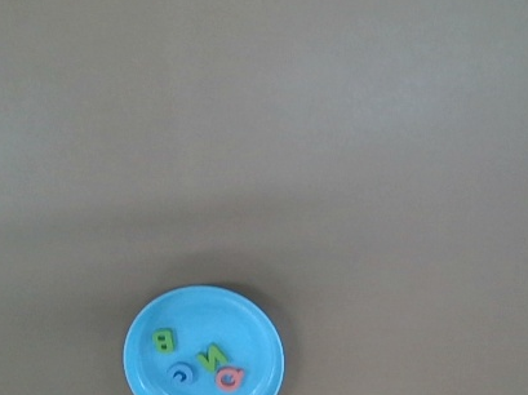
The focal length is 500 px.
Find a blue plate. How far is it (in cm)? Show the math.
Position in the image: (203, 350)
Edges: (124, 360), (283, 360)
Size in the image = 283 - 124 = 159 px
Physical size ≈ 19.6 cm
Distance from the camera = focal length × physical size / size in the image = 500 × 19.6 / 159 = 61.6 cm
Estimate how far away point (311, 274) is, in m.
0.62
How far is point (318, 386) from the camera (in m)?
0.65
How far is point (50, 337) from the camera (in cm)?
63.8
